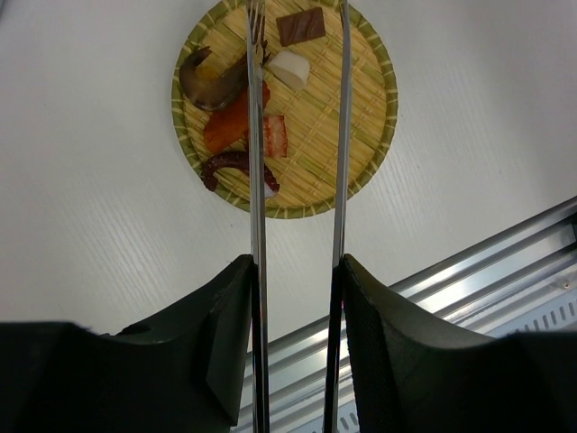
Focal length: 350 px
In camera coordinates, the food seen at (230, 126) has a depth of 263 mm.
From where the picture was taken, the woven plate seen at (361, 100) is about 290 mm away.
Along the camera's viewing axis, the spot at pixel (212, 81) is 259 mm out.
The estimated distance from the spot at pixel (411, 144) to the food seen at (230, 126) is 164 mm.
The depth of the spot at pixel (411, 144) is 318 mm.
